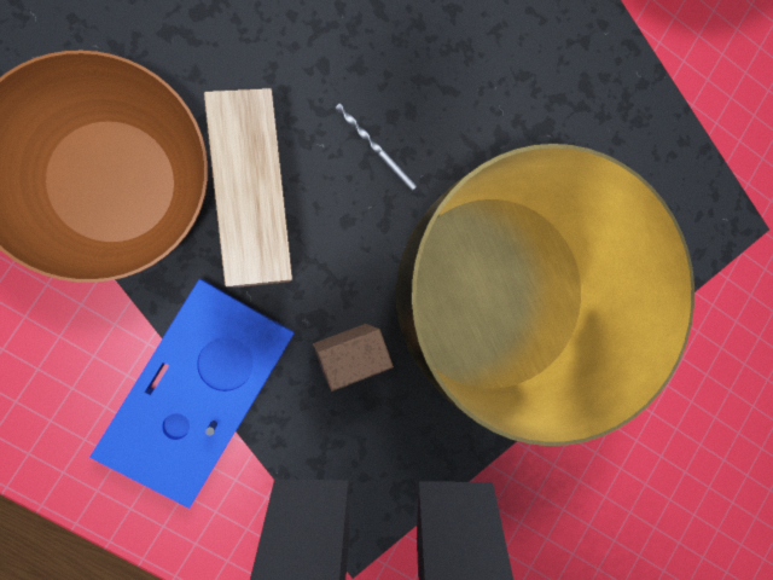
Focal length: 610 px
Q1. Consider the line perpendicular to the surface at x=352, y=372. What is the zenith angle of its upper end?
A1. 0°

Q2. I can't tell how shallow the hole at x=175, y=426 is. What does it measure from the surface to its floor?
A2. 0.7 cm

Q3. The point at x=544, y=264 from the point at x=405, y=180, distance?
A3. 11.0 cm

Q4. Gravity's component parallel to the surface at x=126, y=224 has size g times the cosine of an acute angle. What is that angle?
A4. 90°

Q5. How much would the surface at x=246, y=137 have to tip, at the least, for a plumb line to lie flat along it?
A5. 90°

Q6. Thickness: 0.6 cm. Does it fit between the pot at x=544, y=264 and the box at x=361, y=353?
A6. Yes

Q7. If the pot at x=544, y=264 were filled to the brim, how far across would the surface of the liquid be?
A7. 14.9 cm

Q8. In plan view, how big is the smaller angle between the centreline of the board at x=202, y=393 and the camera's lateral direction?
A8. 59°

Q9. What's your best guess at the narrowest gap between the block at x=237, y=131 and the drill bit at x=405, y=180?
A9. 4.3 cm

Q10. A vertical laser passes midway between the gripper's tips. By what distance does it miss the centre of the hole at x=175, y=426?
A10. 8.9 cm

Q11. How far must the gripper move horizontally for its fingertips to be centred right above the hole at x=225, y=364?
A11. 5.1 cm

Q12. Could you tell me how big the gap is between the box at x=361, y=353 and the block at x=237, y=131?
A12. 4.2 cm

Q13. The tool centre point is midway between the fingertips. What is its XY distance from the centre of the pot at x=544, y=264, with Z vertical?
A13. 12.7 cm

